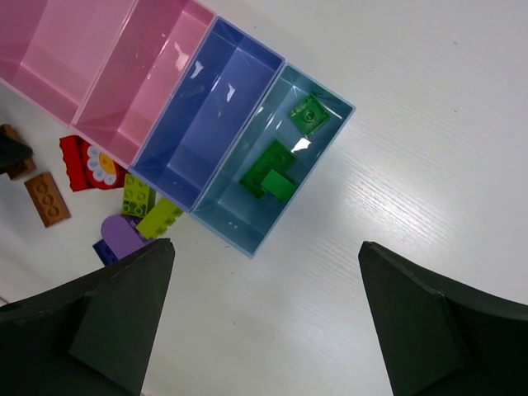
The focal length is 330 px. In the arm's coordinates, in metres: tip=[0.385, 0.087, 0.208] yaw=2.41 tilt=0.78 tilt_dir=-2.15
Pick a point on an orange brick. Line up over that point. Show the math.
Orange brick: pixel (43, 190)
Going straight down, the gripper lands at: (294, 205)
Offset right in the picture: about -0.317 m
Offset up in the picture: about 0.016 m
Picture right, in the arm's axes = (cos(yaw), sin(yaw)) = (cos(2.41), sin(2.41)) = (-0.744, 0.668)
Picture up, in the arm's axes = (-sin(yaw), cos(yaw)) = (-0.668, -0.744)
Move = offset right * picture right + offset up * picture up = -0.317 * (-0.744, 0.668) + 0.016 * (-0.668, -0.744) = (0.225, -0.224) m
New position = tip + move = (0.385, 0.087) + (0.225, -0.224) = (0.610, -0.137) m
Distance to move = sqrt(0.225^2 + (-0.224)^2) = 0.317 m
Lined up to begin with (within 0.02 m)? 0.317 >= 0.02, so no
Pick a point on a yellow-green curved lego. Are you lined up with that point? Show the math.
Yellow-green curved lego: pixel (163, 214)
Going straight down, the gripper lands at: (294, 205)
Offset right in the picture: about -0.144 m
Offset up in the picture: about -0.009 m
Picture right, in the arm's axes = (cos(yaw), sin(yaw)) = (cos(2.41), sin(2.41)) = (-0.744, 0.668)
Picture up, in the arm's axes = (-sin(yaw), cos(yaw)) = (-0.668, -0.744)
Move = offset right * picture right + offset up * picture up = -0.144 * (-0.744, 0.668) + (-0.009) * (-0.668, -0.744) = (0.113, -0.089) m
New position = tip + move = (0.385, 0.087) + (0.113, -0.089) = (0.498, -0.002) m
Distance to move = sqrt(0.113^2 + (-0.089)^2) = 0.144 m
Lined up (within 0.02 m)? 0.144 >= 0.02, so no
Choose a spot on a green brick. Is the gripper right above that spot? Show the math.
Green brick: pixel (308, 115)
Going straight down, the gripper lands at: (294, 205)
Offset right in the picture: about 0.016 m
Offset up in the picture: about 0.096 m
Picture right, in the arm's axes = (cos(yaw), sin(yaw)) = (cos(2.41), sin(2.41)) = (-0.744, 0.668)
Picture up, in the arm's axes = (-sin(yaw), cos(yaw)) = (-0.668, -0.744)
Move = offset right * picture right + offset up * picture up = 0.016 * (-0.744, 0.668) + 0.096 * (-0.668, -0.744) = (-0.076, -0.061) m
New position = tip + move = (0.385, 0.087) + (-0.076, -0.061) = (0.309, 0.026) m
Distance to move = sqrt((-0.076)^2 + (-0.061)^2) = 0.097 m
Lined up (within 0.02 m)? 0.097 >= 0.02, so no
